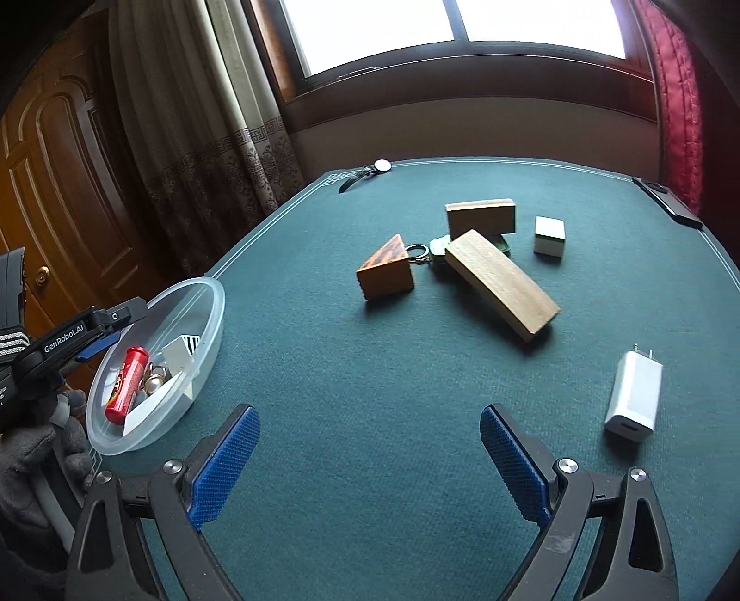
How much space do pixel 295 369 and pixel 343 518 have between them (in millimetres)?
111

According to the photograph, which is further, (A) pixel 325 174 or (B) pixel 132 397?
(A) pixel 325 174

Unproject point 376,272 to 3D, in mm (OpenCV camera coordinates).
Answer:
(3, -39, 211)

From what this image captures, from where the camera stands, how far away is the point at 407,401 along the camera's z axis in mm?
161

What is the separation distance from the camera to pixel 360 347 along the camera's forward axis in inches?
7.79

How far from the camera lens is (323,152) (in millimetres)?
745

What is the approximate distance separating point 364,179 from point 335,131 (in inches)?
14.35

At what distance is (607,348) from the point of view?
141 mm

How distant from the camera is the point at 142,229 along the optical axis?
848 millimetres

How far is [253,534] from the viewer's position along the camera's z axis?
0.392 ft

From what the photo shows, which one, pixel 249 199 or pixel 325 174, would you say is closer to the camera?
pixel 325 174

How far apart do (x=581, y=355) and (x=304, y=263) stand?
0.910ft

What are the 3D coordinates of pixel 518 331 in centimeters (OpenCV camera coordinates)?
(9.4, 0.4, 16.5)

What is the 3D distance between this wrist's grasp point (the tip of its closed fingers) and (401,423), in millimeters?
33

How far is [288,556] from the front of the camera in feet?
0.356

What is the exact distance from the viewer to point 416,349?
18.5 centimetres

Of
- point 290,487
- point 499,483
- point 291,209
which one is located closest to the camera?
point 499,483

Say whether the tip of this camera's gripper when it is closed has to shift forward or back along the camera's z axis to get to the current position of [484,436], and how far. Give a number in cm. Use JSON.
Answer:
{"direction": "back", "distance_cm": 2.4}

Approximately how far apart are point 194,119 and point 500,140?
0.911m

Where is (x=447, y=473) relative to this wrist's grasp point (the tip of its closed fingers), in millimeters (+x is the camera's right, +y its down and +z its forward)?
(37, 38, -3)

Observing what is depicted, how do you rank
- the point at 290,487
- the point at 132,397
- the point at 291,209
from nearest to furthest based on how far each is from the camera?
the point at 290,487 → the point at 132,397 → the point at 291,209

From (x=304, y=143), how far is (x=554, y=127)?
28.18 inches

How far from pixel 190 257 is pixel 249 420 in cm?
111.1

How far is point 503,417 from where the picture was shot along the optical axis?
94mm

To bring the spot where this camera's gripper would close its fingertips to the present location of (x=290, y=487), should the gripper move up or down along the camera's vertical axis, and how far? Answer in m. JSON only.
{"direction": "down", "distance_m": 0.056}

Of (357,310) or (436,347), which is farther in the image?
(357,310)

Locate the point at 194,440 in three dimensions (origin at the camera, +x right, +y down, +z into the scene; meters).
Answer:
(-0.136, 0.089, 0.174)
